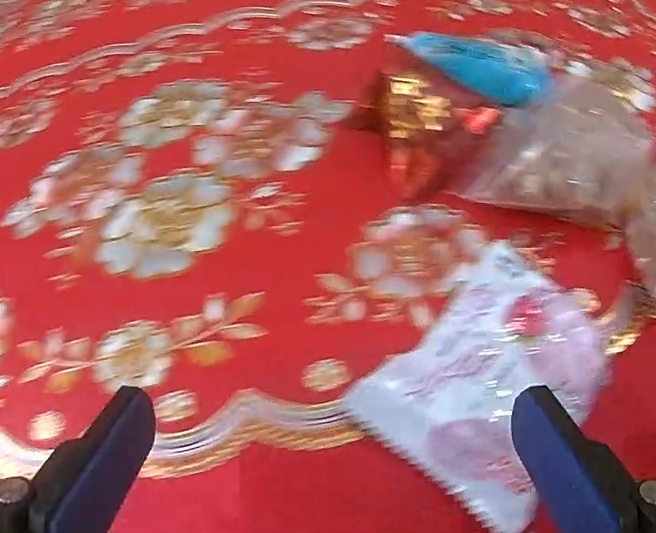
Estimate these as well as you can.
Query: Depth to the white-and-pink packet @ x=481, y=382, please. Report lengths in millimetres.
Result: 128mm
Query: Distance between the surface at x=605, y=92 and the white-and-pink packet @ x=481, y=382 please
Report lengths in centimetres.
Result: 14.6cm
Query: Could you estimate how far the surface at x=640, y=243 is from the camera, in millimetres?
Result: 150mm
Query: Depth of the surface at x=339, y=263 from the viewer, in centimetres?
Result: 17.4cm
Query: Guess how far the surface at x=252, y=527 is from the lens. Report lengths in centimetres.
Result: 12.5cm
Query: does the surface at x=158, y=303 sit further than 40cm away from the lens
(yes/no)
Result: no
